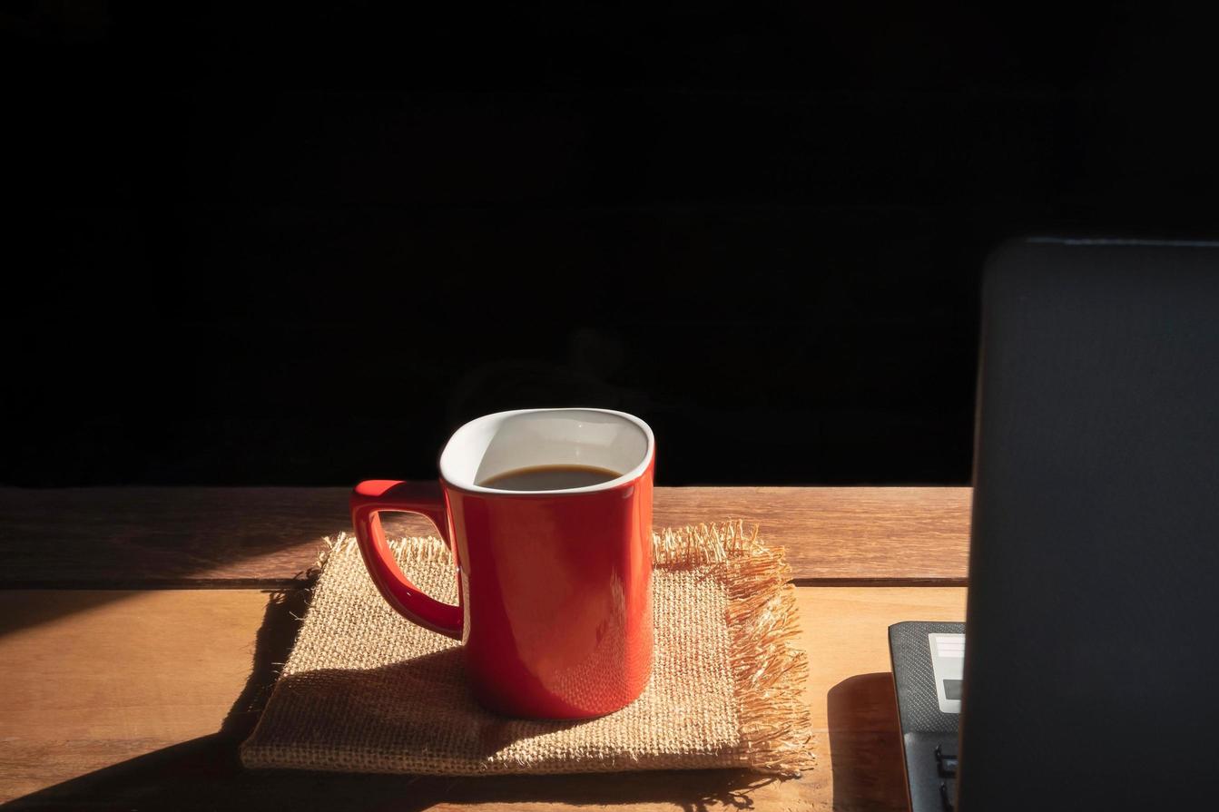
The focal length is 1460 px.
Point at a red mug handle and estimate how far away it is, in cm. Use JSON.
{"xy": [386, 560], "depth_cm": 57.8}
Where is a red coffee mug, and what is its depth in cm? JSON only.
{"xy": [535, 560], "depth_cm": 53.8}
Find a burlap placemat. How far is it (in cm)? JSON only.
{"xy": [447, 733], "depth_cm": 55.8}
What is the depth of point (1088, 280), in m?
0.38
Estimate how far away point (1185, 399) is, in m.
0.39
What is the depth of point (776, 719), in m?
0.57
